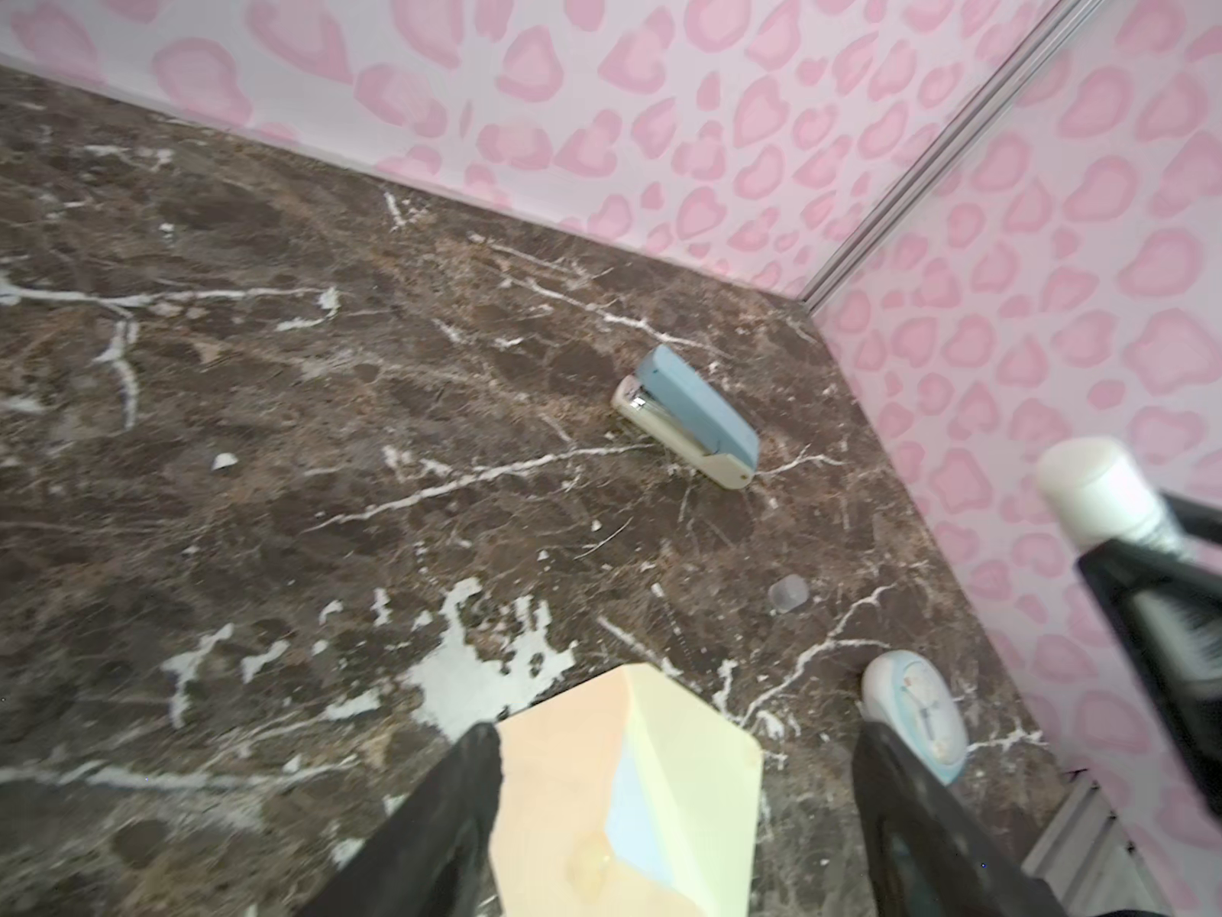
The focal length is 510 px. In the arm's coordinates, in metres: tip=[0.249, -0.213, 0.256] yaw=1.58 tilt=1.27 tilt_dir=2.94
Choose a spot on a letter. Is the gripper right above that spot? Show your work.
Letter: at (637, 810)
Spot straight below the gripper: (386, 880)
Gap right in the image ~ 0.128 m
Gap up in the image ~ 0.035 m
Image right, in the arm's axes = (cos(yaw), sin(yaw)) = (cos(1.58), sin(1.58)) = (-0.009, 1.000)
Image up, in the arm's axes = (-sin(yaw), cos(yaw)) = (-1.000, -0.009)
Move = gap right * image right + gap up * image up = 0.128 * (-0.009, 1.000) + 0.035 * (-1.000, -0.009) = (-0.036, 0.128) m
New position = tip + move = (0.249, -0.213) + (-0.036, 0.128) = (0.213, -0.085) m
Length of the move = sqrt((-0.036)**2 + 0.128**2) = 0.133 m
Lined up (within 0.02 m)? 0.133 >= 0.02, so no
